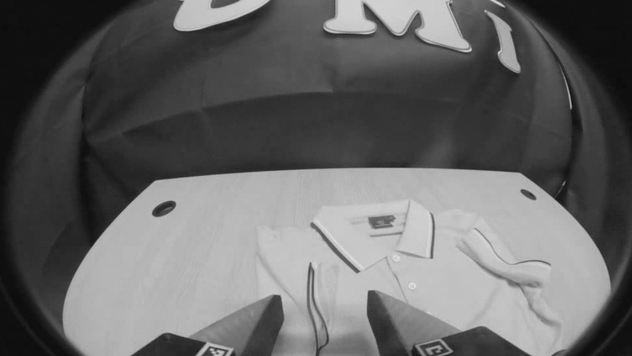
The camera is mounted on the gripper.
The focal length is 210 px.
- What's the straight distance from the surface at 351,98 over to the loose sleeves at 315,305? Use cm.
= 42.2
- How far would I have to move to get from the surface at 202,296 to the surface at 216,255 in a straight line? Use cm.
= 6.8
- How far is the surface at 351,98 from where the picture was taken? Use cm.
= 41.8
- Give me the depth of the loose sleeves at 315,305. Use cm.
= 15.3
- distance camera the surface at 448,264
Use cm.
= 18.4
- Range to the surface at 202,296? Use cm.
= 16.7
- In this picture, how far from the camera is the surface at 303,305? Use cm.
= 15.2
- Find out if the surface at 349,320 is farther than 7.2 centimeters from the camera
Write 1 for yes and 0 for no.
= 1
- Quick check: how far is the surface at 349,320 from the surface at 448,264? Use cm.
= 13.3
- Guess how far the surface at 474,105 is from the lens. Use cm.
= 38.4
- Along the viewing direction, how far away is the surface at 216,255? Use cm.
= 22.7
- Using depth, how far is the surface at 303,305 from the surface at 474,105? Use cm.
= 57.8
